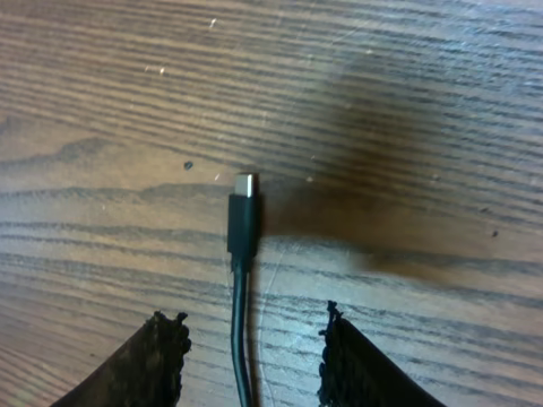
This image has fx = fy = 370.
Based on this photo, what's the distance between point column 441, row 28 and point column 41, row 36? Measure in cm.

14.1 cm.

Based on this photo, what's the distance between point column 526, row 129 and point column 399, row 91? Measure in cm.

3.4 cm.

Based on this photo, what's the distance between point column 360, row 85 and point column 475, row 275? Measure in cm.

6.5 cm.

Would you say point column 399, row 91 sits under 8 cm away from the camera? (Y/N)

N.

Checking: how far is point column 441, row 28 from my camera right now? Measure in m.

0.099 m.

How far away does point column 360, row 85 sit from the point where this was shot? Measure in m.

0.108 m.

